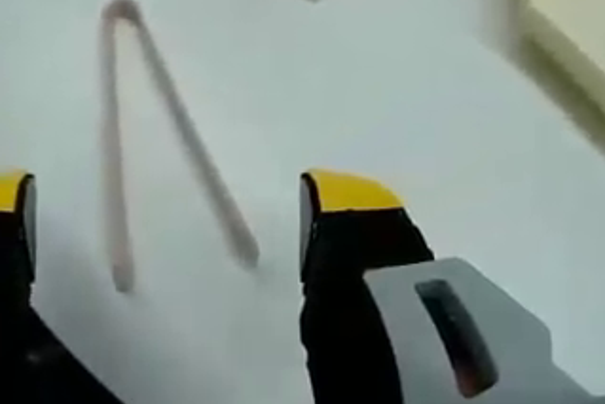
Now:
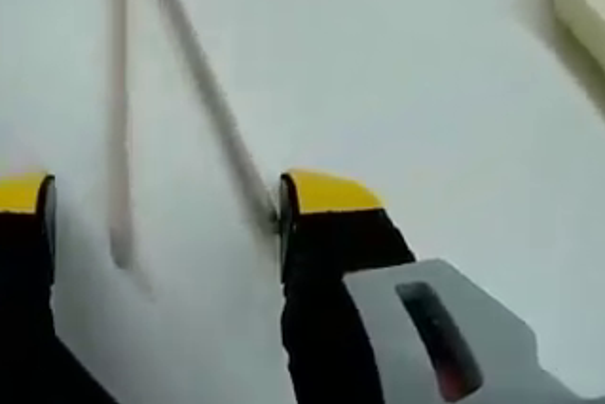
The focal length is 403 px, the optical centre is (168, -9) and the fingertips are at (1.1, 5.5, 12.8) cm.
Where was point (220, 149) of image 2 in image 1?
[207, 197]
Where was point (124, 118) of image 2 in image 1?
[119, 172]
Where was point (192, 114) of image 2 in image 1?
[180, 165]
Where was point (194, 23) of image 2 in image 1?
[176, 81]
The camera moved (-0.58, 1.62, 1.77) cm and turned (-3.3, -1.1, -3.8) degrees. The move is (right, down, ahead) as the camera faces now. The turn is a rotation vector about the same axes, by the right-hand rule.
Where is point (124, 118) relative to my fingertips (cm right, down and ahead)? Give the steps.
Match in image 1: (119, 172)
Lens distortion: too large to triangulate
Estimated depth ≈ 14.4 cm
Right of the camera ≈ -1.6 cm
Down from the camera ≈ 4.7 cm
From the fingertips = (right, down, depth) - fingertips = (-1.6, 4.7, 14.4) - (1.1, 5.5, 12.8) = (-2.7, -0.8, 1.6) cm
Would closing now pinch that exact spot? no
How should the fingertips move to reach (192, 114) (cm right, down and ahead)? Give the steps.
Match in image 1: (180, 165)
Lens distortion: too large to triangulate
Estimated depth ≈ 14.3 cm
Right of the camera = (x - centre x) * depth / focal length = (192 - 168) * 14.3 / 403 = 0.9 cm
Down from the camera = (y - centre y) * depth / focal length = (114 - (-9)) * 14.3 / 403 = 4.4 cm
From the fingertips = (right, down, depth) - fingertips = (0.9, 4.4, 14.3) - (1.1, 5.5, 12.8) = (-0.2, -1.1, 1.5) cm
Would closing now pinch that exact spot? no
